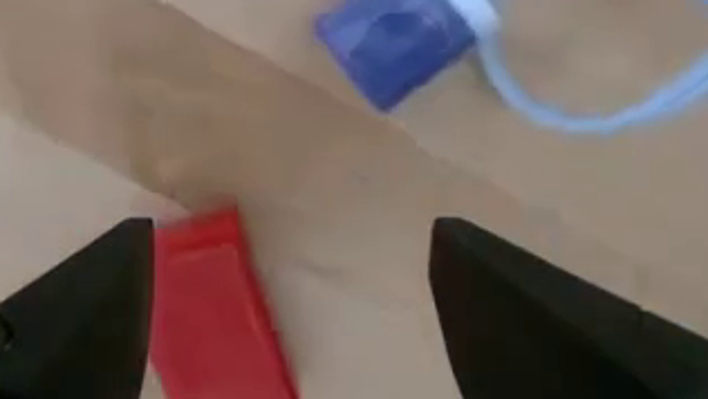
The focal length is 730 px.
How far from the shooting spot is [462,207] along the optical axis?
20.3 centimetres

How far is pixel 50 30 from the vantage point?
0.583 feet

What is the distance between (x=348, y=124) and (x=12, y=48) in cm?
9.1

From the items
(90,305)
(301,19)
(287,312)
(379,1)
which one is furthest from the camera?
(287,312)

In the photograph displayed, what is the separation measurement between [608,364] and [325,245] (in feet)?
0.442

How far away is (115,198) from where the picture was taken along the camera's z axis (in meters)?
0.193

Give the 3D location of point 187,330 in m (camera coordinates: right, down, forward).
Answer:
(-0.044, 0.034, 0.191)

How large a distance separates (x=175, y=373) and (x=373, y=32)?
0.337ft

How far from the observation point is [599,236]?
8.22 inches

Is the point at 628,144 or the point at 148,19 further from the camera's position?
the point at 628,144

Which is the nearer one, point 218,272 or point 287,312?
point 218,272

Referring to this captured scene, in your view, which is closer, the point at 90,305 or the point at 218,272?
the point at 90,305

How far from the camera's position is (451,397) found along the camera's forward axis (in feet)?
0.721

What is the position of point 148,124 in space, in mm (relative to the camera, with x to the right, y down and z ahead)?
(-55, -20, 188)

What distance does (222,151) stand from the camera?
0.192m

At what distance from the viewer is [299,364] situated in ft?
0.698

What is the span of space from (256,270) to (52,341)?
0.137 meters

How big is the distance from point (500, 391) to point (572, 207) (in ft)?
0.400

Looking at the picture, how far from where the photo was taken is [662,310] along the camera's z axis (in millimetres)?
217

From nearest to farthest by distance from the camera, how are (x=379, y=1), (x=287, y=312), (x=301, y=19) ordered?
(x=379, y=1)
(x=301, y=19)
(x=287, y=312)

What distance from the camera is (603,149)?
0.201 m

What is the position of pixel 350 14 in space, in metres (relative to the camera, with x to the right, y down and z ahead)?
(-0.001, -0.042, 0.163)

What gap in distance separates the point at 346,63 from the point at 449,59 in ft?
0.074
